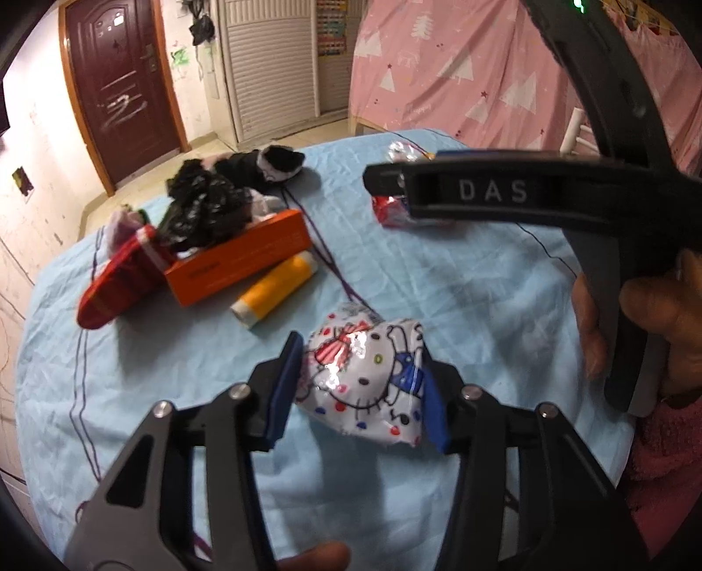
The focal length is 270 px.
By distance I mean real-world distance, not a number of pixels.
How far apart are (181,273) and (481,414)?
0.507ft

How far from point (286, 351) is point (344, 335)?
0.025 m

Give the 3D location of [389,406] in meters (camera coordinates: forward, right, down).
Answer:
(0.089, 0.012, 0.046)

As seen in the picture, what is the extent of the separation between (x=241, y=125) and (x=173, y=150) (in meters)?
0.823

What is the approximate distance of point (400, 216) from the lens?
188mm

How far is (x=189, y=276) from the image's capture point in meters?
0.132

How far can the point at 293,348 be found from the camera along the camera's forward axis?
10.3cm

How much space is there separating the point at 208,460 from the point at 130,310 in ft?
0.517

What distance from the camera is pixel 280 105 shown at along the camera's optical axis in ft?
5.738

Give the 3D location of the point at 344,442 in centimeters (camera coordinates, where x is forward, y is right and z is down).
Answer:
(10.6, -0.5, 7.4)

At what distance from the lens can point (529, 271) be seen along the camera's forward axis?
0.173 metres

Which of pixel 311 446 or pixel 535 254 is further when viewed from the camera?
pixel 535 254

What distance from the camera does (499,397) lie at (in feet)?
0.376

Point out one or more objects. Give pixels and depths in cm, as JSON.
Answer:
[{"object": "white cartoon-print wrapper", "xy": [366, 380], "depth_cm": 9.4}, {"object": "orange box", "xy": [239, 259], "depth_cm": 14.5}, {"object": "blue-covered table", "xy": [438, 285], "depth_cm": 16.3}]

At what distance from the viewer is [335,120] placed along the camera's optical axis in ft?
7.147

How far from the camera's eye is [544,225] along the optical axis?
0.061 metres

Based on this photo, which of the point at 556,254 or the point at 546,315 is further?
the point at 556,254

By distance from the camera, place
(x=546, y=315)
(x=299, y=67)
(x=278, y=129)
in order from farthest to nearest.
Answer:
(x=278, y=129) > (x=299, y=67) > (x=546, y=315)
